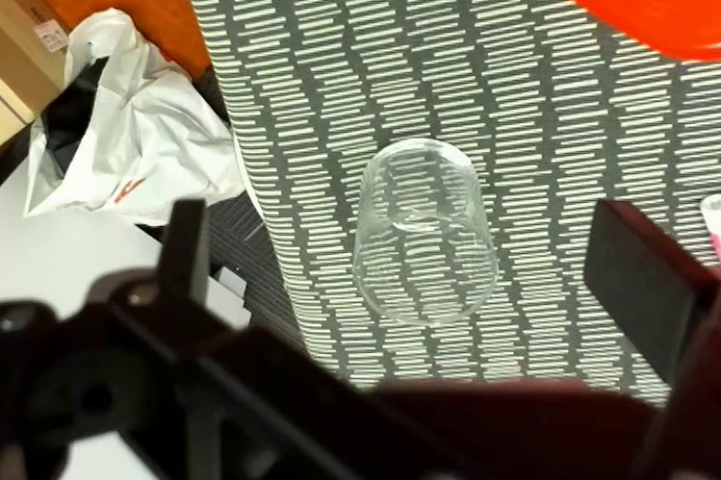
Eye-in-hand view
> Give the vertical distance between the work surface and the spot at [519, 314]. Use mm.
0
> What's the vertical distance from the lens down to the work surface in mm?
403
